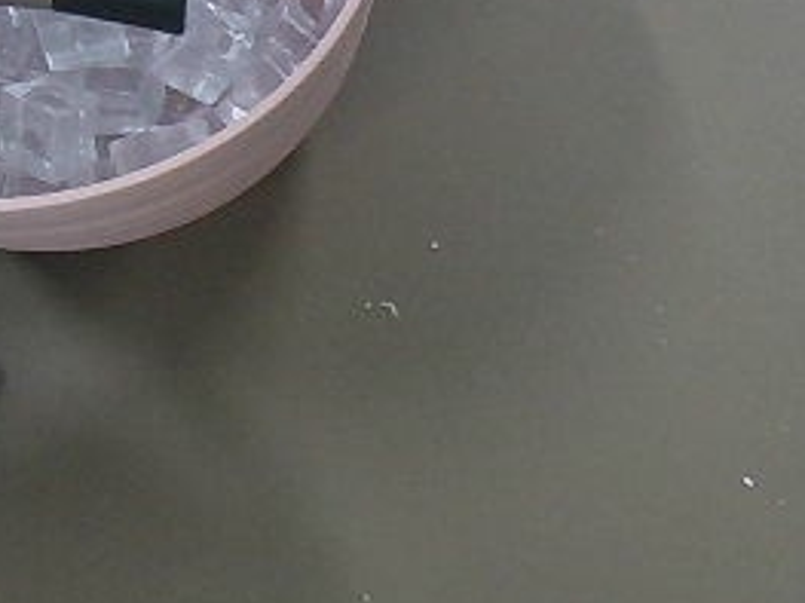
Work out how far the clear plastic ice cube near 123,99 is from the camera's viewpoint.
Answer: 41.7cm
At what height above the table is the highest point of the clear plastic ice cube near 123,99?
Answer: 5.2cm
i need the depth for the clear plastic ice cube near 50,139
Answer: 40.7cm
